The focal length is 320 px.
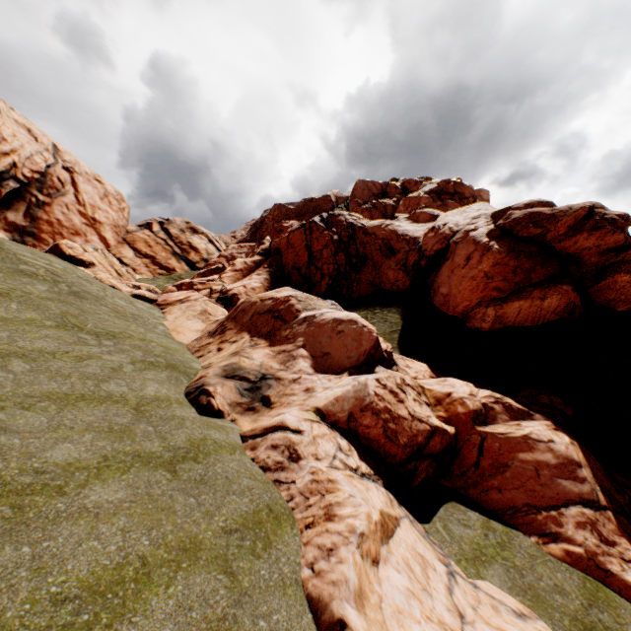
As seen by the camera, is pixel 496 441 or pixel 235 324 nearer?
pixel 496 441

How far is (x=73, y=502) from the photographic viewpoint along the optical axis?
265 inches

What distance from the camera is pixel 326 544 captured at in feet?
24.1

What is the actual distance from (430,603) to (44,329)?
16219 mm

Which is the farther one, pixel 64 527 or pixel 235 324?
pixel 235 324

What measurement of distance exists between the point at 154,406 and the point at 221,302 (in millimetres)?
22783

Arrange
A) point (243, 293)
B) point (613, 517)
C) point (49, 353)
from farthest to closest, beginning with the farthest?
point (243, 293) > point (613, 517) > point (49, 353)

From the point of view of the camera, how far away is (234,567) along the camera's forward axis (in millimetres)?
6582

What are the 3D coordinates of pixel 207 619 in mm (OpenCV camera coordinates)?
(-1894, 5336, 5535)

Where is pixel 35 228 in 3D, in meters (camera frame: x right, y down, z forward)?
(-34.45, -10.72, 38.75)

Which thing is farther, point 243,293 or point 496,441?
point 243,293

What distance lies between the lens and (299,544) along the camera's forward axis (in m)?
7.64

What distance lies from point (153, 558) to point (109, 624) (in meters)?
1.17

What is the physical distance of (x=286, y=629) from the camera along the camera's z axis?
5.83 m

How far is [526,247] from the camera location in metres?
23.8

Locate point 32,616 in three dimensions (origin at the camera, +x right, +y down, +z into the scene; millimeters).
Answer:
(-4345, 4617, 4836)

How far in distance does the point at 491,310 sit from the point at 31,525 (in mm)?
26246

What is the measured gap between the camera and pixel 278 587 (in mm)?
6543

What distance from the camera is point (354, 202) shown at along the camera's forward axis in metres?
69.6

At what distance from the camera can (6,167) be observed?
109 ft

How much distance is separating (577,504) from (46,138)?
58861 millimetres

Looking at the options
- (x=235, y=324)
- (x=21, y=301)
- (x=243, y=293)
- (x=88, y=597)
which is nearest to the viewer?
(x=88, y=597)

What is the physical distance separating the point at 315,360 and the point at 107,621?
11743mm
